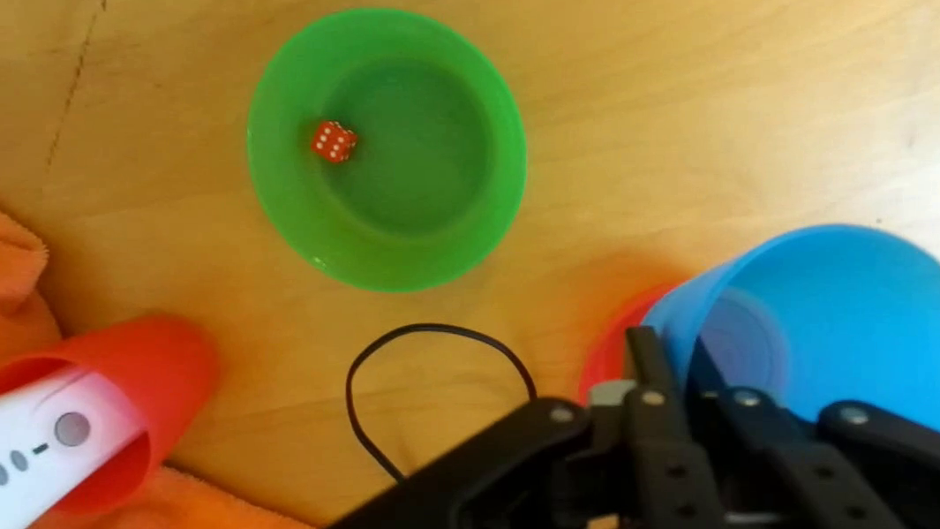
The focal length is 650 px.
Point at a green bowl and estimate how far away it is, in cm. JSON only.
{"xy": [403, 263], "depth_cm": 31.6}
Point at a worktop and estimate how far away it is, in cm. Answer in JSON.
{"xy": [643, 151], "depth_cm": 32.4}
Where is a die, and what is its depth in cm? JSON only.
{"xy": [334, 143], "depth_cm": 30.4}
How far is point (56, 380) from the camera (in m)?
0.283
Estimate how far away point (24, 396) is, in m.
0.270
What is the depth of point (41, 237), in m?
0.335
